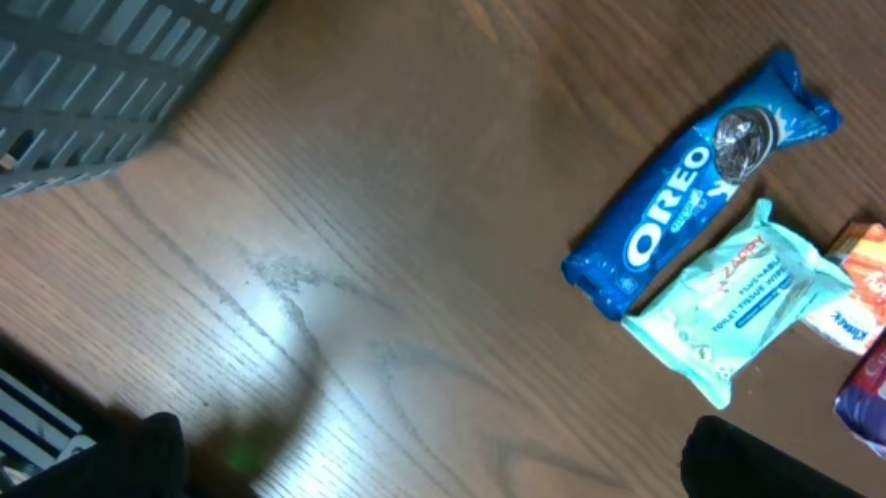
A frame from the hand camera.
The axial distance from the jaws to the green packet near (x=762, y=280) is 0.213 metres.
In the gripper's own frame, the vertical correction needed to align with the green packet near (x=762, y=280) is 0.081 metres down.
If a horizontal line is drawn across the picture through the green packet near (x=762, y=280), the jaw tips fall below it.
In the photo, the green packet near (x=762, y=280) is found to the right of the gripper.
